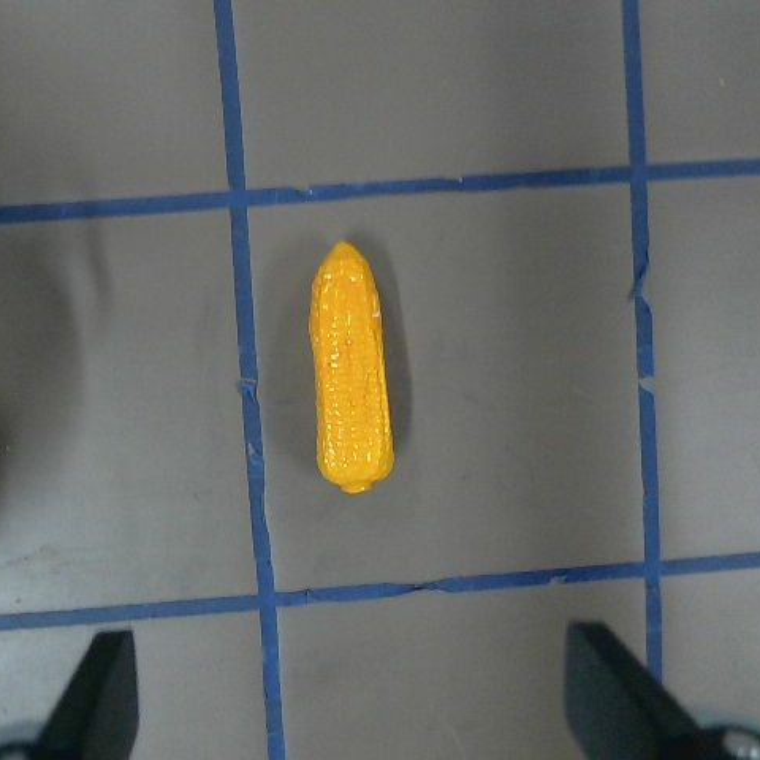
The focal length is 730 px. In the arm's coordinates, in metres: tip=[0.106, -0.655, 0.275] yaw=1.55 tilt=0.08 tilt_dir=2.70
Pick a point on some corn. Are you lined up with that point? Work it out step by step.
Corn: pixel (345, 323)
Where the gripper would land: (298, 469)
Gap right in the image ≈ 0.025 m
Gap up in the image ≈ 0.084 m
Image right, in the arm's axes = (cos(yaw), sin(yaw)) = (cos(1.55), sin(1.55)) = (0.021, 1.000)
Image up, in the arm's axes = (-sin(yaw), cos(yaw)) = (-1.000, 0.021)
Move = gap right * image right + gap up * image up = 0.025 * (0.021, 1.000) + 0.084 * (-1.000, 0.021) = (-0.083, 0.027) m
Goal = tip + move = (0.106, -0.655) + (-0.083, 0.027) = (0.023, -0.628) m
Distance to move = sqrt((-0.083)^2 + 0.027^2) = 0.087 m
Lined up (within 0.02 m)? 0.087 >= 0.02, so no
